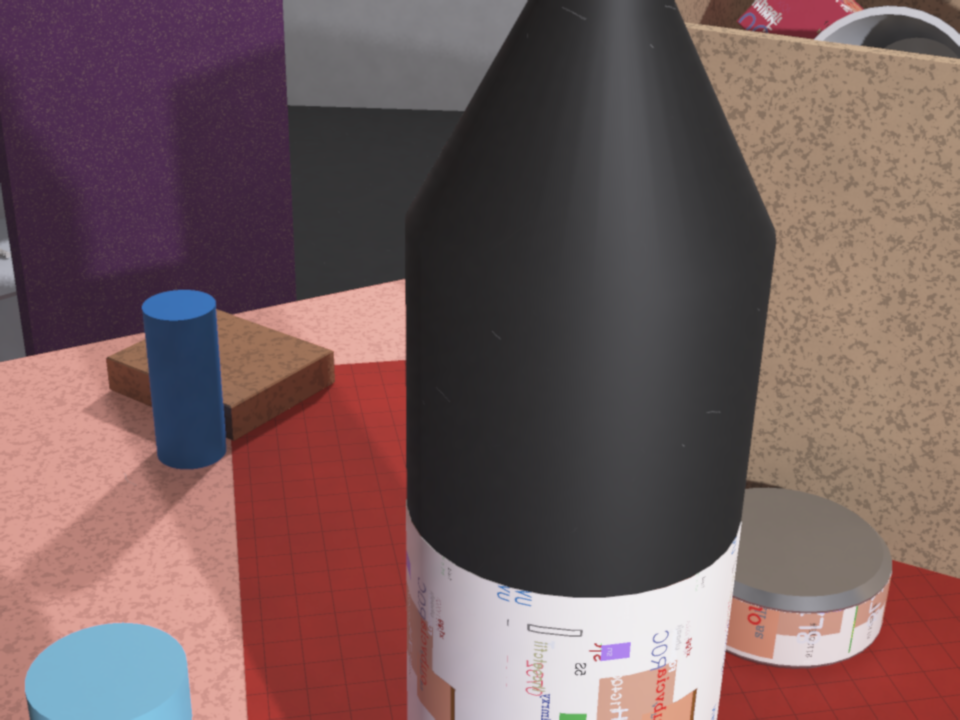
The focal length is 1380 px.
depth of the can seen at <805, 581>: 21 inches
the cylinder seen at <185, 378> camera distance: 25 inches
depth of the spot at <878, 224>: 22 inches
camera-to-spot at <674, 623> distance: 13 inches
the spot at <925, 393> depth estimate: 22 inches
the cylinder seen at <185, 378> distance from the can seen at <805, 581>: 12 inches
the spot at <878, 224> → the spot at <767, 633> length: 7 inches
